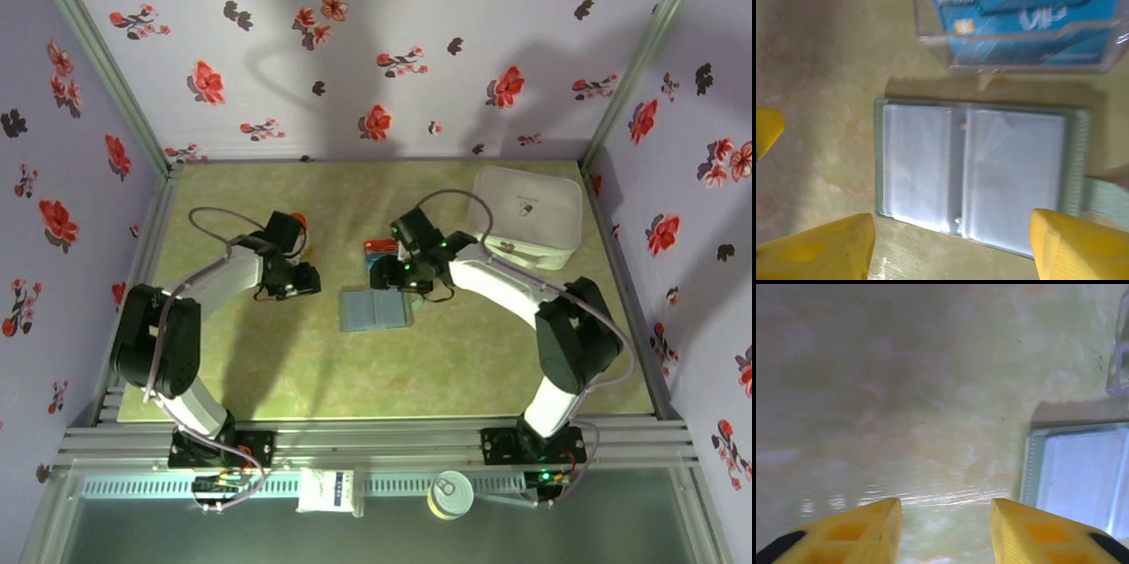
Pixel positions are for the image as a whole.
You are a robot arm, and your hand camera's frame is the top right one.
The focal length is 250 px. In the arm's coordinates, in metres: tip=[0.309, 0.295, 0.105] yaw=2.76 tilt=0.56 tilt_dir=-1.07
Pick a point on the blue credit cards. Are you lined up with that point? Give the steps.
Blue credit cards: pixel (1030, 21)
Spot straight below the gripper: (1007, 168)
Offset right in the picture ≈ 0.018 m
Offset up in the picture ≈ 0.086 m
Picture right, in the arm's axes = (cos(yaw), sin(yaw)) = (cos(2.76), sin(2.76)) = (-0.928, 0.372)
Picture up, in the arm's axes = (-sin(yaw), cos(yaw)) = (-0.372, -0.928)
Move = offset right · picture right + offset up · picture up = 0.018 · (-0.928, 0.372) + 0.086 · (-0.372, -0.928) = (-0.049, -0.073) m
New position = tip + move = (0.309, 0.295) + (-0.049, -0.073) = (0.260, 0.222) m
Length of the move = √((-0.049)² + (-0.073)²) = 0.088 m
Lined up (within 0.02 m)? 0.088 ≥ 0.02, so no
